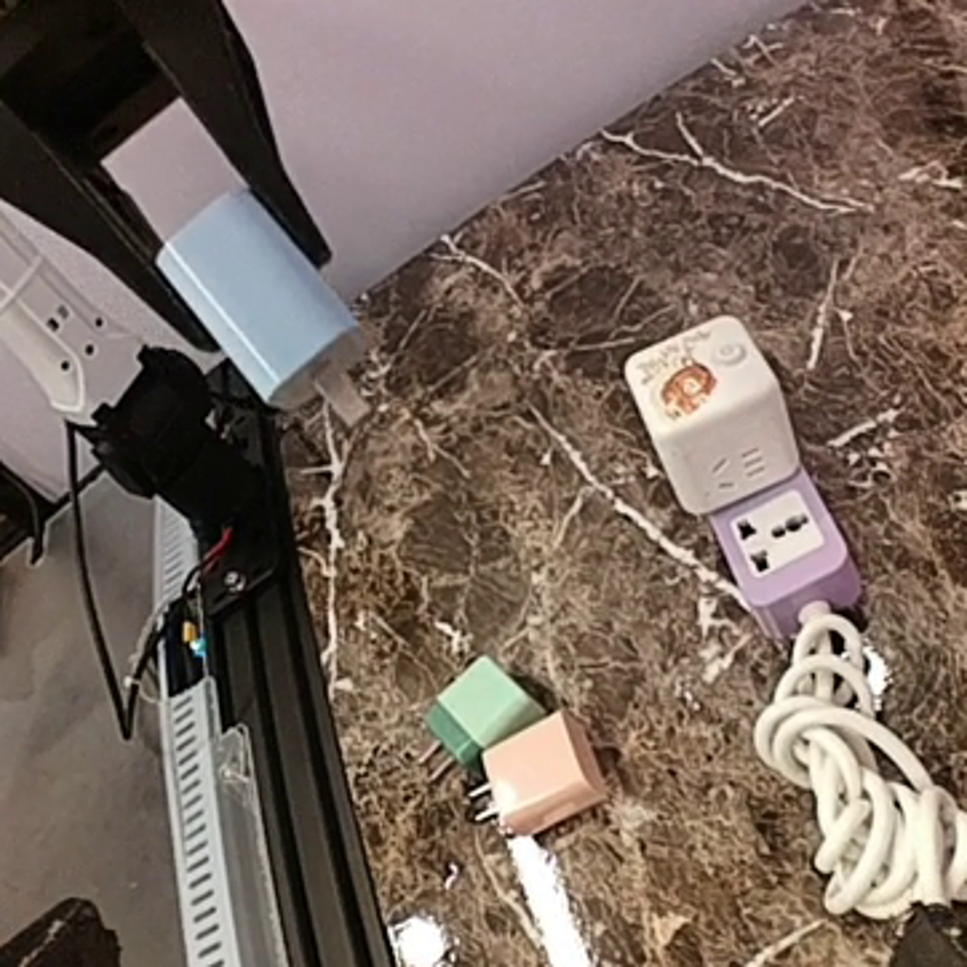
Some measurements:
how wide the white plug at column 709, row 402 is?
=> Approximately 5.7 cm.
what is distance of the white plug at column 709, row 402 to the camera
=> Approximately 36.1 cm.
